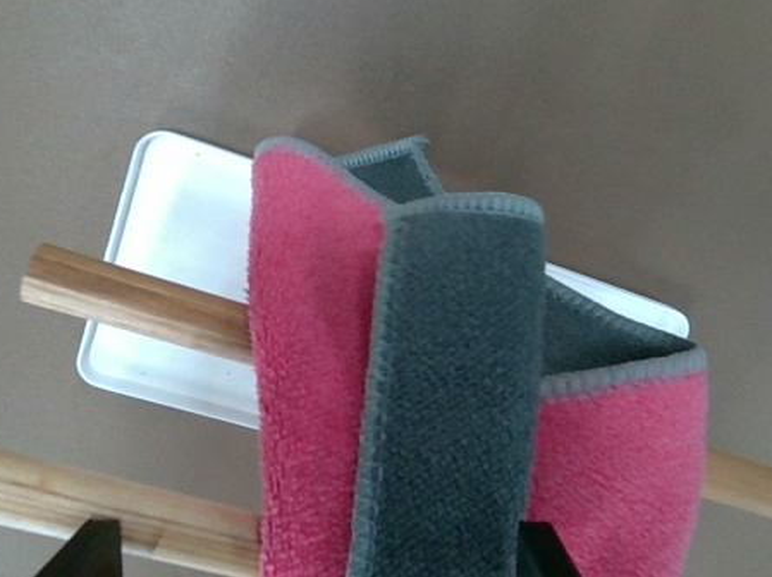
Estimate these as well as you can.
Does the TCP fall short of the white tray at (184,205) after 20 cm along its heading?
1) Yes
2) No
2) No
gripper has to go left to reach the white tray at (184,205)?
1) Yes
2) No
1) Yes
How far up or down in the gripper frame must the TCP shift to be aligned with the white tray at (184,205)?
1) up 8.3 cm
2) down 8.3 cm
1) up 8.3 cm
